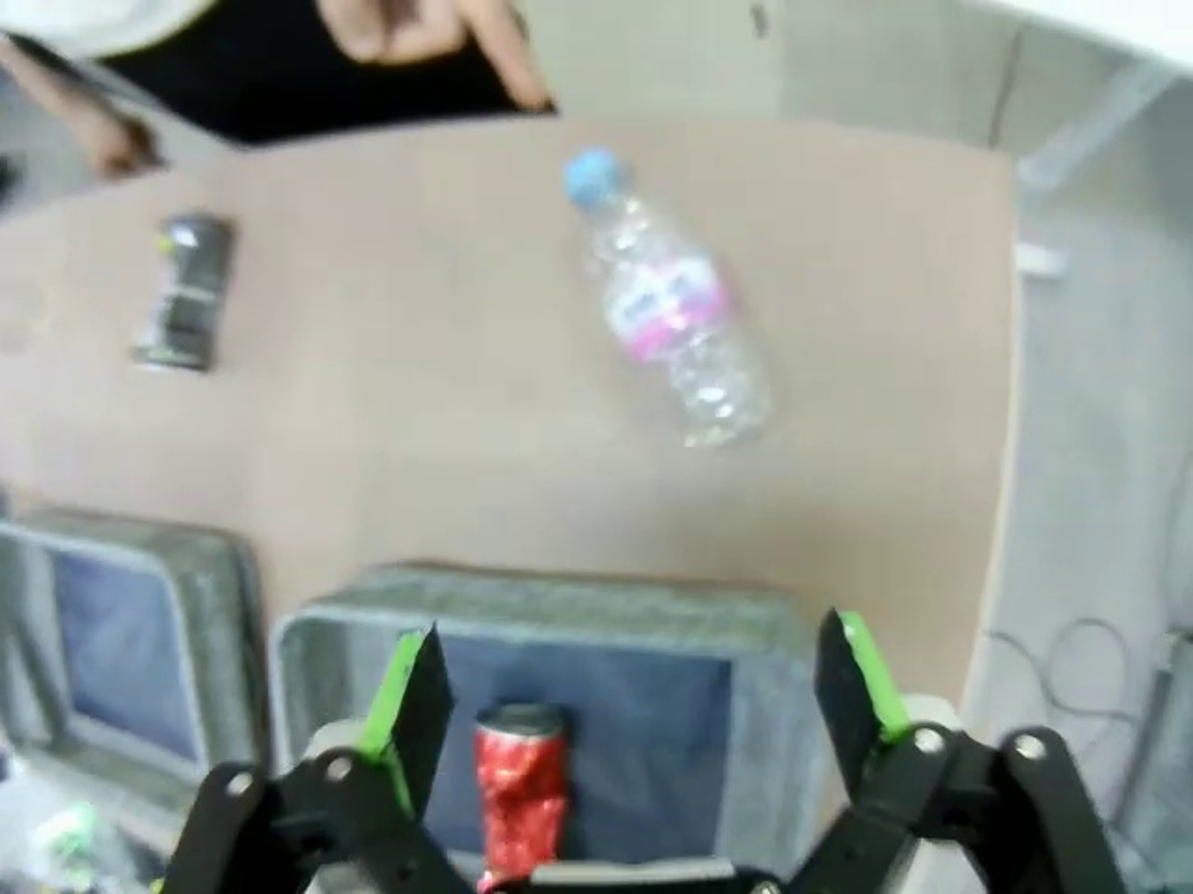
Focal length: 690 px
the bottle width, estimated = 0.066 metres.
